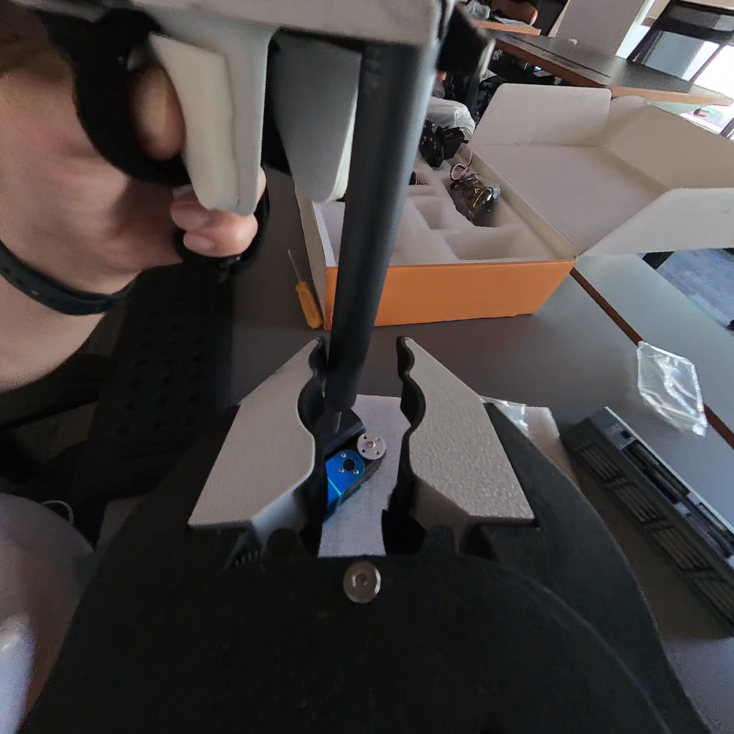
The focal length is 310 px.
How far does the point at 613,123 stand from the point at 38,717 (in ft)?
2.833

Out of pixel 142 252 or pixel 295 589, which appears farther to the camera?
pixel 142 252

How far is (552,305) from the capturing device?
0.431 metres

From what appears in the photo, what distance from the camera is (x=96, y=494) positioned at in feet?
0.703

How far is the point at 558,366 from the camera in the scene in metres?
0.362

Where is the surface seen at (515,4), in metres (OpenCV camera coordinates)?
(1.121, -2.738, 2.325)

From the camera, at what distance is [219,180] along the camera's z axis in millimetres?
89

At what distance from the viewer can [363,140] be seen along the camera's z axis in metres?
0.073

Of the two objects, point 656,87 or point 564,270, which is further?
point 656,87

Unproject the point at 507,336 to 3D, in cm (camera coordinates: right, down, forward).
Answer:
(17.4, -3.7, 38.1)

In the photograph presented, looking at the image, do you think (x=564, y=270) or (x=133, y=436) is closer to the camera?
(x=133, y=436)

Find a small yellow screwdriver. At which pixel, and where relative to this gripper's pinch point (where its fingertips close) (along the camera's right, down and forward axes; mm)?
[306, 302], offset (-68, -61, 201)

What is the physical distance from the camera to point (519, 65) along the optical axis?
161.4 cm

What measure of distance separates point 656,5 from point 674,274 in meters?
2.746

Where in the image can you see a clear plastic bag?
[671,389]

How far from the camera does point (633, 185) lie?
1.585 ft

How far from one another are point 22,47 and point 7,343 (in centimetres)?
18.2

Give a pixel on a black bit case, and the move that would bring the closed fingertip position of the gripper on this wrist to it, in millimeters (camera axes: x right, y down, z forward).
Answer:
(655, 488), offset (226, 108, 87)

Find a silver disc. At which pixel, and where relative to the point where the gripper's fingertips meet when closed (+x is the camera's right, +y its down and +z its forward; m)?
(371, 445), offset (0.005, 0.068, 0.064)

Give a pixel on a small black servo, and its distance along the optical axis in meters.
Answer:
(343,431), 0.224 meters

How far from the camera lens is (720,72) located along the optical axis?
8.182ft

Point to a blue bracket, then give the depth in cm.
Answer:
[343, 468], 21.0 cm

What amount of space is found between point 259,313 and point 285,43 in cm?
27.9
